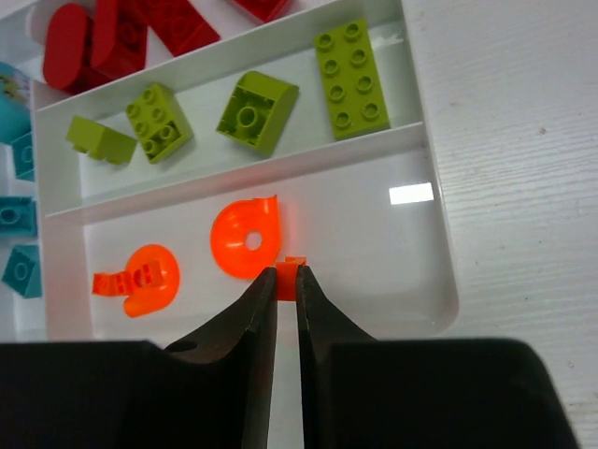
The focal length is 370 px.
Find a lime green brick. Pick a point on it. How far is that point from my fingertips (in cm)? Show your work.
Where the fingertips would meet: pixel (287, 275), depth ≈ 14.9 cm
Lime green brick: pixel (358, 111), depth ≈ 20.3 cm
Ahead = object depth − fingertip depth = 20.3 − 14.9 = 5.4 cm
Right of the fingertips ≈ 3.7 cm
Down from the fingertips ≈ -8.3 cm
Total distance = √(ahead² + right² + down²) = √(5.4² + 3.7² + (-8.3)²) = 10.6 cm
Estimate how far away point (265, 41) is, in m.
0.226
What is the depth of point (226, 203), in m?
0.249
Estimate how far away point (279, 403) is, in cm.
23.2
